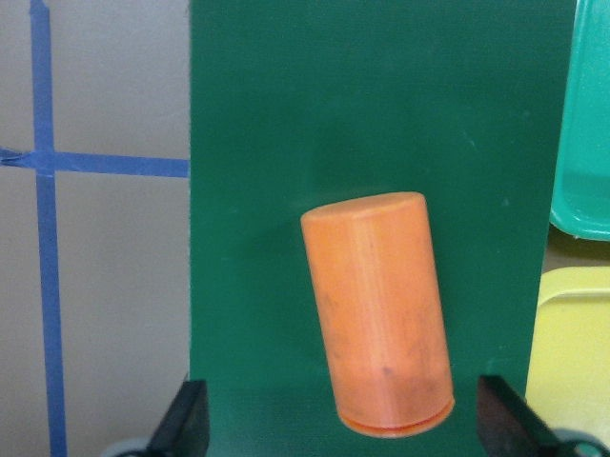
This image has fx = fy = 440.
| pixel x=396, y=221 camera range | 0.14 m |
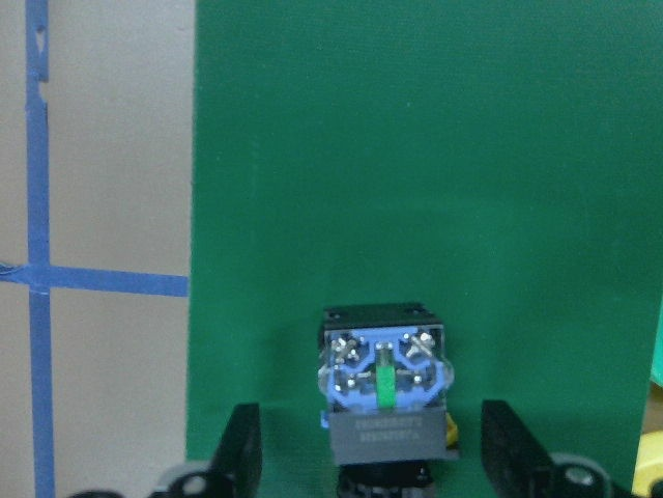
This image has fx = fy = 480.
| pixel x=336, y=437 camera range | 0.13 m |
